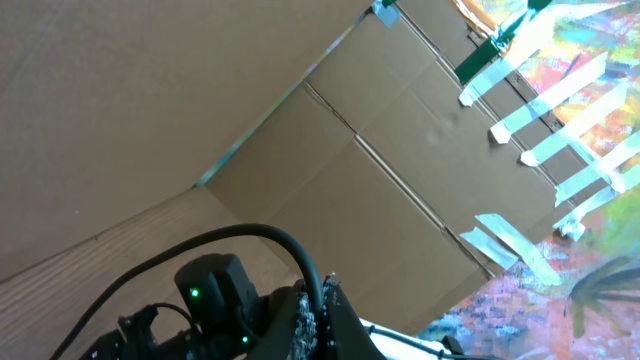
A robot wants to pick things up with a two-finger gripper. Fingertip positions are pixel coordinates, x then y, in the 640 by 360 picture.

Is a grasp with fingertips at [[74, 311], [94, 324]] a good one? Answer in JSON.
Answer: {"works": true}

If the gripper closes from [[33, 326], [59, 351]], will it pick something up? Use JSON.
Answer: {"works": false, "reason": "off_balance"}

